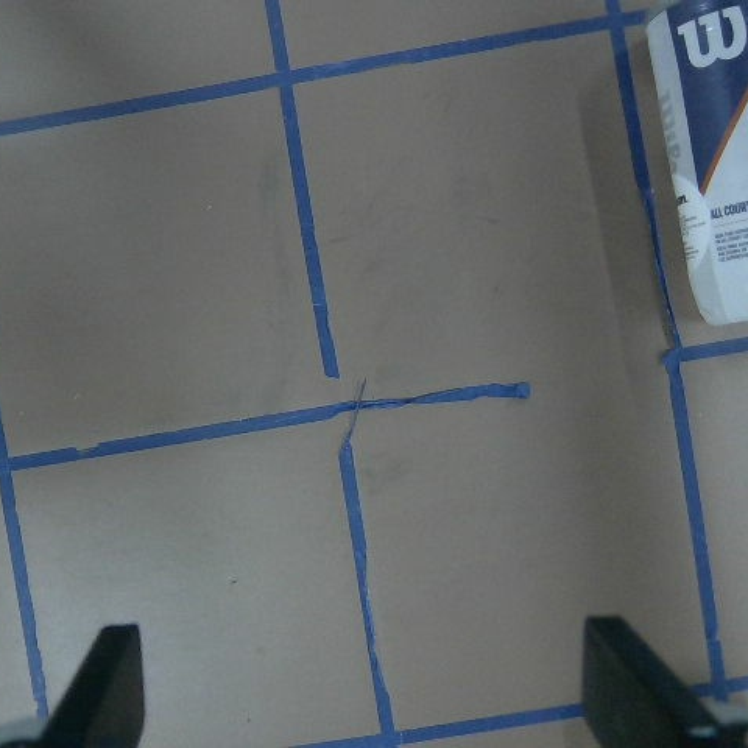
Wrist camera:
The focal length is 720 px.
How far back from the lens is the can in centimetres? ~44 cm
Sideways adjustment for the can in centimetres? Right: 24 cm
